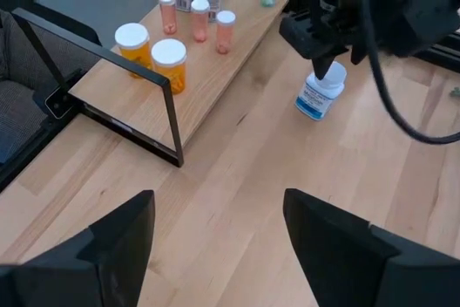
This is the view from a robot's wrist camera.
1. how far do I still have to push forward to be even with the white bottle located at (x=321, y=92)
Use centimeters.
Approx. 31.0 centimeters.
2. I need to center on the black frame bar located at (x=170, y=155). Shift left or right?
Left, that's it.
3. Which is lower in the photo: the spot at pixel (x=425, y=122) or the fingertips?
The fingertips are lower in the photo.
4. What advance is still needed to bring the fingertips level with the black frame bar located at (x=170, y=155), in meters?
Approx. 0.286 meters.
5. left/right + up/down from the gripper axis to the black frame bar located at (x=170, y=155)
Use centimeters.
It's 5.2 centimeters left and 8.9 centimeters down.
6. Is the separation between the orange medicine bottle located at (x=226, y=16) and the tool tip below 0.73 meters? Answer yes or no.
yes
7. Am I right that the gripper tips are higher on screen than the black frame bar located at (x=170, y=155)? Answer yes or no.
No.
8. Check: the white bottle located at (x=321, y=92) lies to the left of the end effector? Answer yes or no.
no
